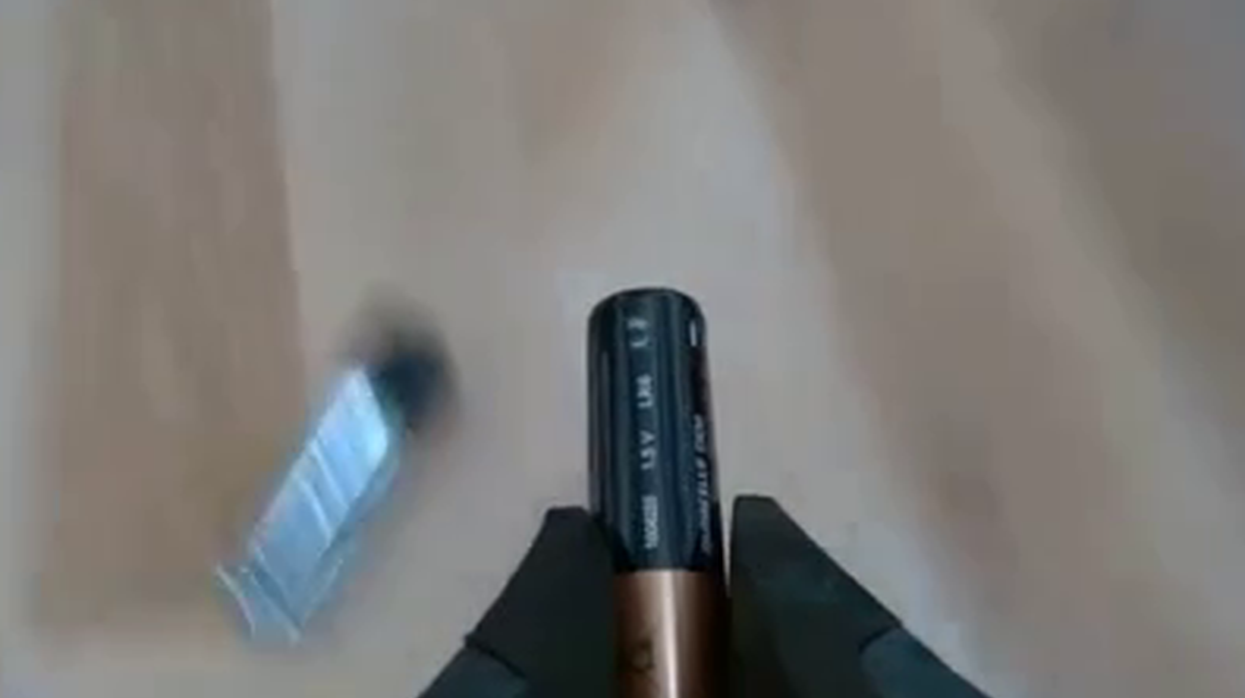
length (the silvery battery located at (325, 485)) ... 5.5 cm.
